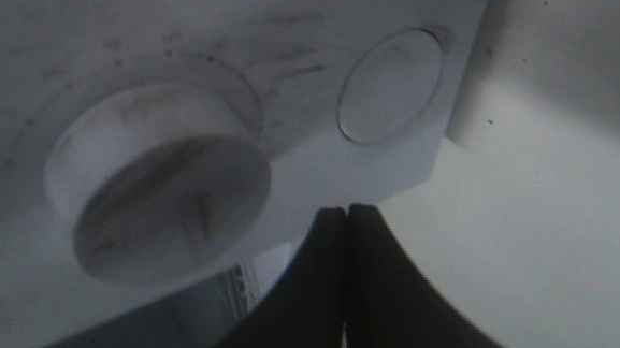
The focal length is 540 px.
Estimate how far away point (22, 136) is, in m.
0.087
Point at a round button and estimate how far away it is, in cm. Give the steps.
Pixel: (392, 82)
Edges: (343, 134), (437, 40)
Apparent size = sqrt((437 - 343)^2 + (134 - 40)^2) = 133 px
True size: about 3.4 cm
Depth = focal length * true size / apparent size = 540 * 3.4 / 133 = 13.8 cm
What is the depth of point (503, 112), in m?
0.171
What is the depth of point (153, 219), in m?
0.091
